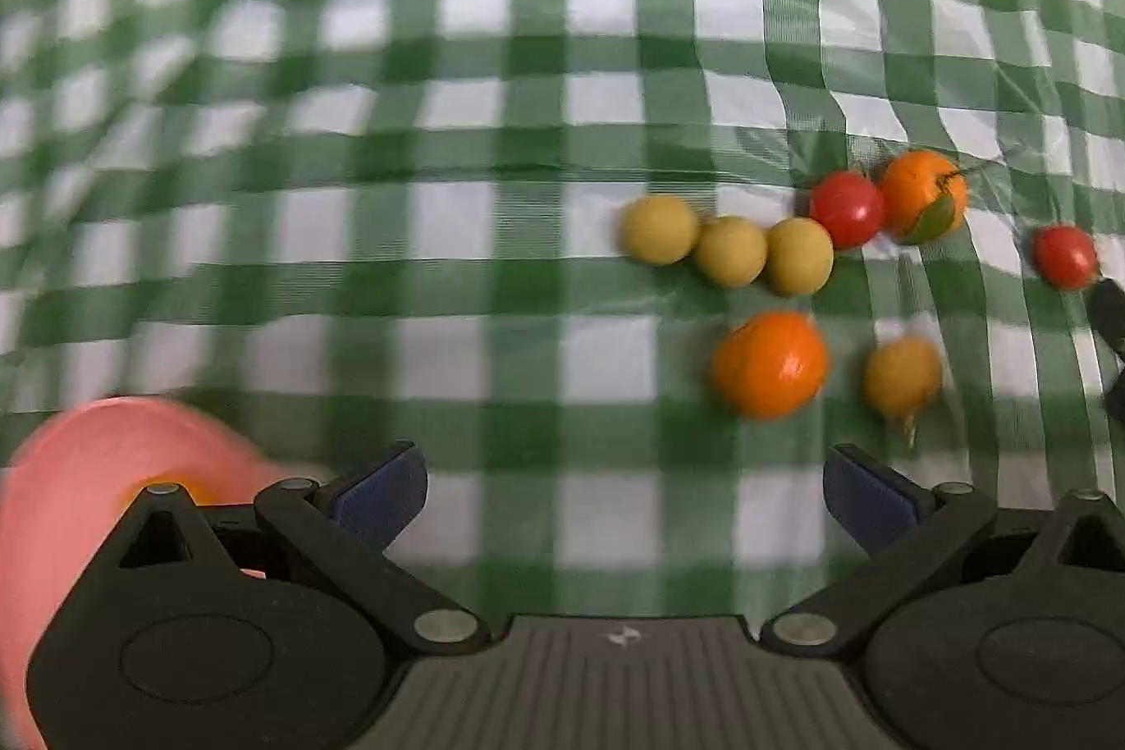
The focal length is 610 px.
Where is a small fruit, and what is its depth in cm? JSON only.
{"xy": [770, 365], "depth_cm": 18.3}
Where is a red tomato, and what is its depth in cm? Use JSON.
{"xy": [848, 205], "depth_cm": 21.5}
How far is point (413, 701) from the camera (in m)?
0.046
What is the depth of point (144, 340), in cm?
19.2
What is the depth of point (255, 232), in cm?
21.2
